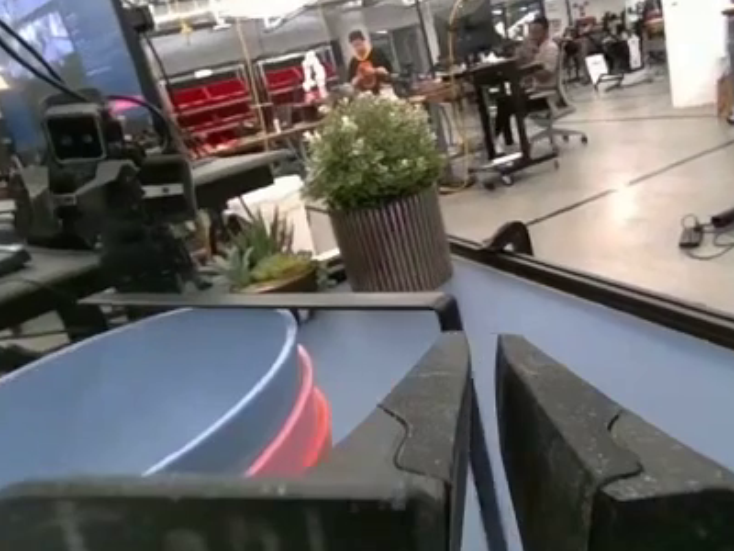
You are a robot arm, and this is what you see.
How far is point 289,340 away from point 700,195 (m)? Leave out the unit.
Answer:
3.88
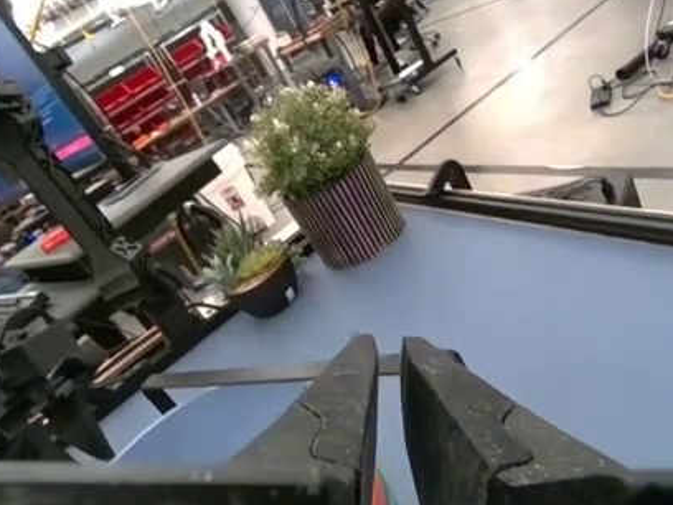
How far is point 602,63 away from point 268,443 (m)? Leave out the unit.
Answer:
3.78
